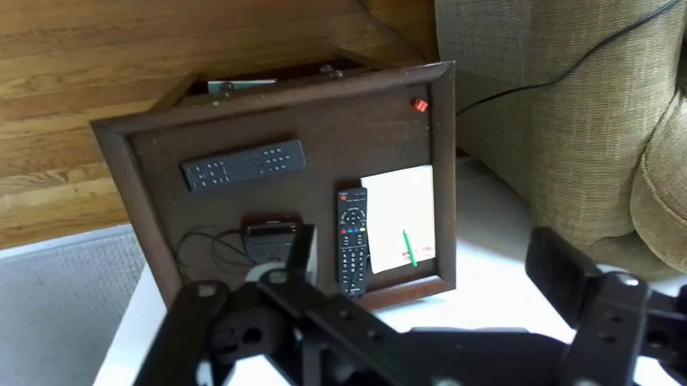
Question: Q: distance between the cream paper sheet seen at (x=400, y=203) and the green pencil seen at (x=409, y=247), in millimetres?
Answer: 89

Question: how far apart the slimmer greyish-black remote seen at (x=245, y=164) and pixel (x=33, y=268)
(in millimetres)
Answer: 1100

Question: Please give distance of the small red cube seen at (x=420, y=104) from the dark wooden side table seen at (x=445, y=134). (in millimetres)
Answer: 65

